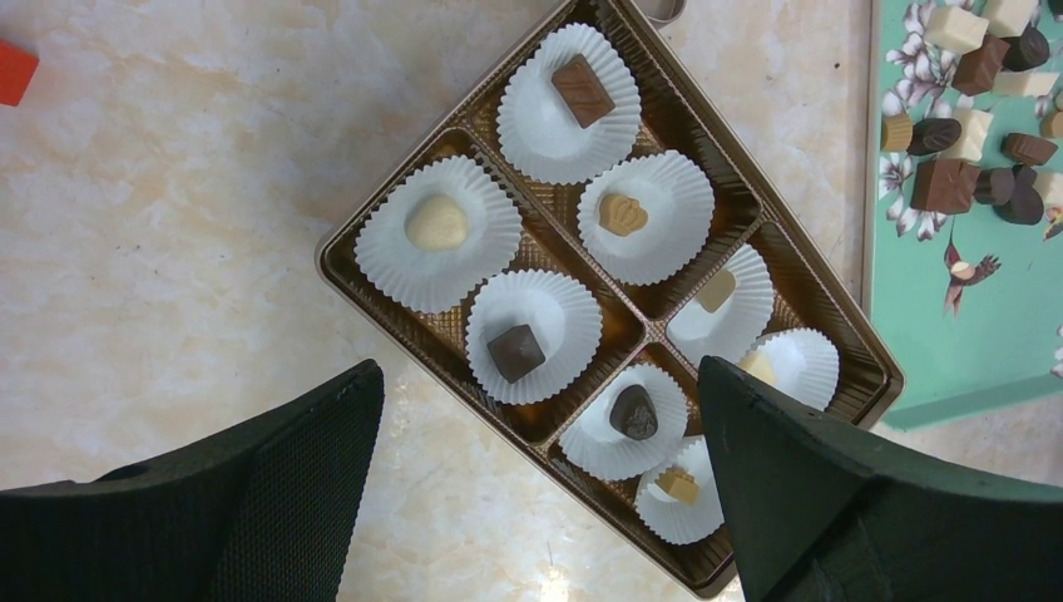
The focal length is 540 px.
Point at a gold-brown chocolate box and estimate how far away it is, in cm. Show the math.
Position in the image: (685, 126)
Endpoints: (501, 435), (761, 171)
Size in the image = sqrt((761 - 501)^2 + (435 - 171)^2) = 371 px
True size ≈ 20.1 cm
Depth = focal length * true size / size in the image = 540 * 20.1 / 371 = 29.3 cm
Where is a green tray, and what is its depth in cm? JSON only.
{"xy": [979, 354], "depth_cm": 43.9}
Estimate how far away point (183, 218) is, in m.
0.28
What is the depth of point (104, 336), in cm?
27.8
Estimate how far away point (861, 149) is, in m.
0.38
